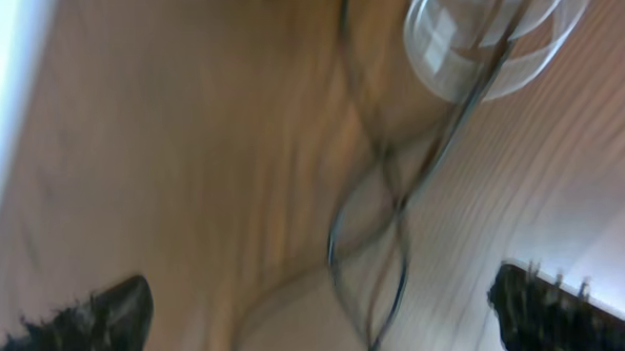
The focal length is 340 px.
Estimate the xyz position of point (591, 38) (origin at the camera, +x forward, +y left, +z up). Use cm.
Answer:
(22.6, -18.7, 9.2)

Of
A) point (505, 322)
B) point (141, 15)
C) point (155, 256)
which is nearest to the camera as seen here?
point (505, 322)

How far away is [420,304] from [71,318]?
0.264 m

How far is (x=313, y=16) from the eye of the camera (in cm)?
28.1

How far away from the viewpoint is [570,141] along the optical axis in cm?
23.7

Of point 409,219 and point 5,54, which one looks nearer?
point 409,219

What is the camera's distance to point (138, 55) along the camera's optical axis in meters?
0.336

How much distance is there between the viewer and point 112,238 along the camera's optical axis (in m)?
0.376

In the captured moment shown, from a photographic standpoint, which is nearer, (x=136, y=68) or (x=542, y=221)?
(x=542, y=221)

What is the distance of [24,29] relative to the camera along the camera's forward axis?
347 millimetres

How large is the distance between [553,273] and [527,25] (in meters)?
0.180

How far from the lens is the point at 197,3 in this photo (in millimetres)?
311

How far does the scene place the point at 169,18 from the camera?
321 mm

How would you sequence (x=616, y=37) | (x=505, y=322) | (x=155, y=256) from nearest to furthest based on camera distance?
(x=505, y=322) < (x=616, y=37) < (x=155, y=256)

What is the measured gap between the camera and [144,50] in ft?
1.095

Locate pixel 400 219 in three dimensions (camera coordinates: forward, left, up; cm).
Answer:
(27.9, -7.2, -3.6)

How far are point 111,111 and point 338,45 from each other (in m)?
0.248

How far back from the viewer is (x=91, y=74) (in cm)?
35.7

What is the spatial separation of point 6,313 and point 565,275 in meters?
0.629

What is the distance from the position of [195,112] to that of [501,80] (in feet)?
0.856

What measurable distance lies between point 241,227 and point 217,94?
0.416 feet

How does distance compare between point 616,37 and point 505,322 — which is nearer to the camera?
point 505,322

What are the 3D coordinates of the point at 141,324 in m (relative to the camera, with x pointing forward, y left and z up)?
(0.093, 0.047, -0.041)
